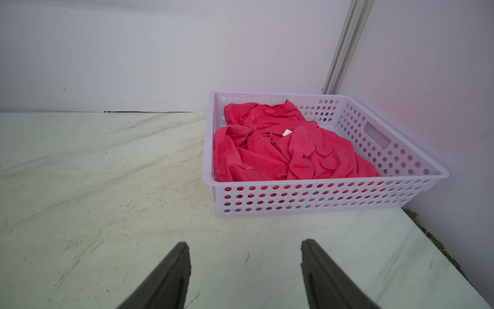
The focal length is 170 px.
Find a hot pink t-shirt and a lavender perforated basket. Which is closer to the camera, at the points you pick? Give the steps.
Hot pink t-shirt: at (281, 144), depth: about 32.8 cm
Lavender perforated basket: at (320, 198), depth: about 24.1 cm
Depths: 24.1 < 32.8
Closer to the camera: lavender perforated basket
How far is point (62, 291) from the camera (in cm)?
17.7
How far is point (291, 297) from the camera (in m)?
0.192
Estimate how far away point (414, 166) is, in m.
0.275
